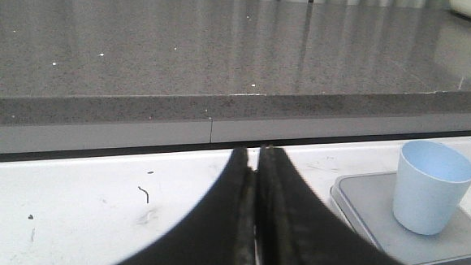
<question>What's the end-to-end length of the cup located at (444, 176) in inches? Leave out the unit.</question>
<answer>4.0</answer>
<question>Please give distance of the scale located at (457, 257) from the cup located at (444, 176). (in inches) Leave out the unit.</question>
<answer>3.2</answer>
